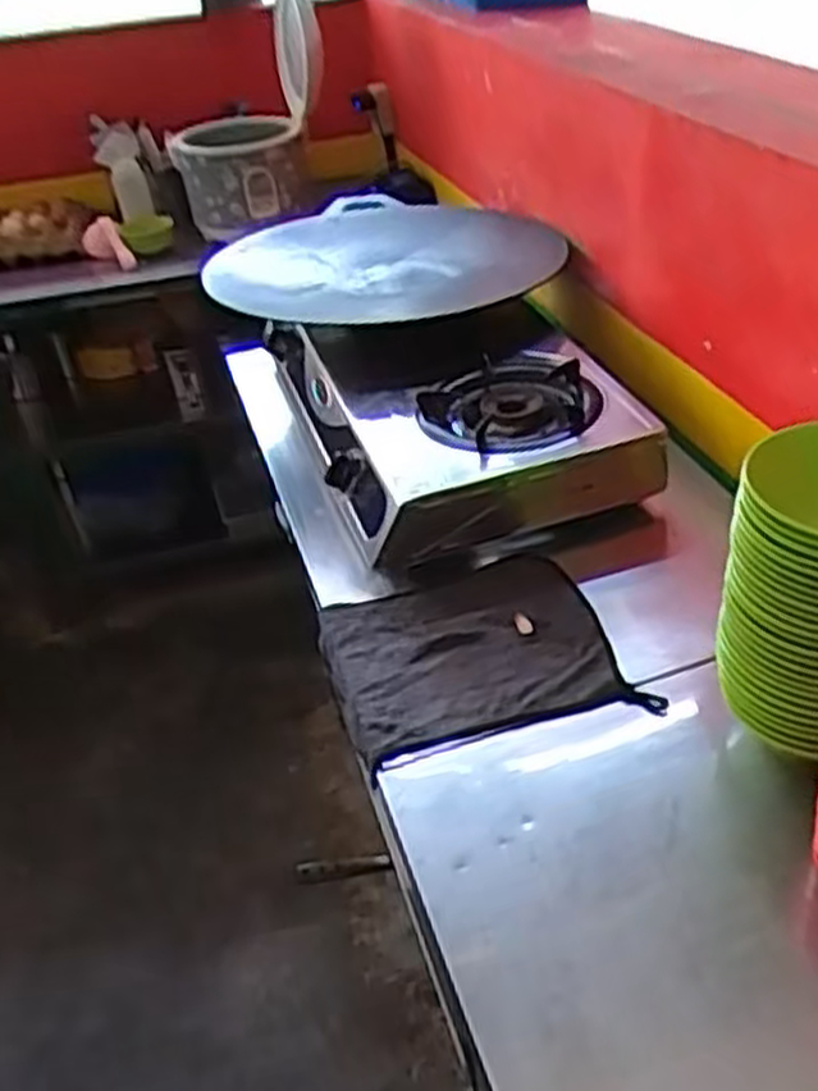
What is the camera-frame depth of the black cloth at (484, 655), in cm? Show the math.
Opposite edges: (318, 615), (666, 712)
Actual span across the line of sight ~ 37.2 cm
Span in the image = sqrt((666 - 318)**2 + (712 - 615)**2) = 361 px
Focal length ~ 1020 px
Depth = focal length * actual span / span in the image = 1020 * 37.2 / 361 = 105.1 cm
